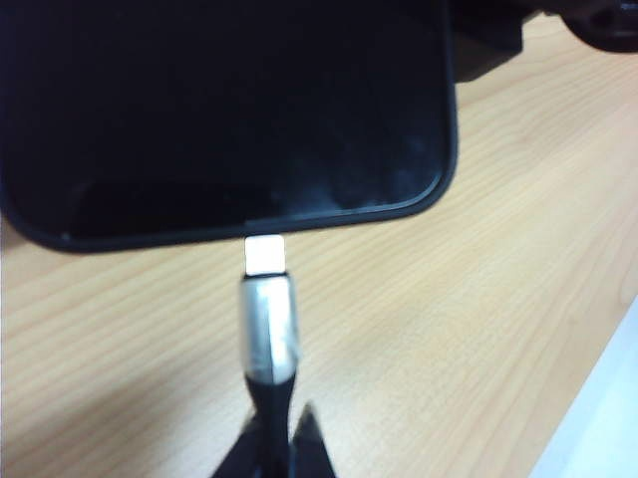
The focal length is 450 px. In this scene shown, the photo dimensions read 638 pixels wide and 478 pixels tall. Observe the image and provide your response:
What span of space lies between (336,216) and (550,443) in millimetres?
207

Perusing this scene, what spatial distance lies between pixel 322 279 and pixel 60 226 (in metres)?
0.12

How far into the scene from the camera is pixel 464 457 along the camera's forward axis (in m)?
0.19

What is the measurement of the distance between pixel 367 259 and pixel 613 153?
29.5 cm

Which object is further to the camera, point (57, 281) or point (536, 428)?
point (536, 428)

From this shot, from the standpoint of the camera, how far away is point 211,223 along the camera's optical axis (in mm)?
74

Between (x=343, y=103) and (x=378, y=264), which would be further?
(x=378, y=264)

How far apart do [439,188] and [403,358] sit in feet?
0.40

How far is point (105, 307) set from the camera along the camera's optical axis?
134 millimetres

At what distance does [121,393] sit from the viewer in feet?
0.42

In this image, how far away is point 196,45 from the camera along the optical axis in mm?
72

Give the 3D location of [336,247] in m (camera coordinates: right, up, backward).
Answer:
(0.004, -0.003, -0.188)

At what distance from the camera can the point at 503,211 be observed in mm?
263

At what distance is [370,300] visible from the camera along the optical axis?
0.19m

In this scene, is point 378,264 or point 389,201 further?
point 378,264

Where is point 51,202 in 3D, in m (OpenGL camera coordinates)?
(-0.042, 0.006, -0.069)

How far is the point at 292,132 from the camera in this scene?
78 mm

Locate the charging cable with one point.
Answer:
(267, 330)
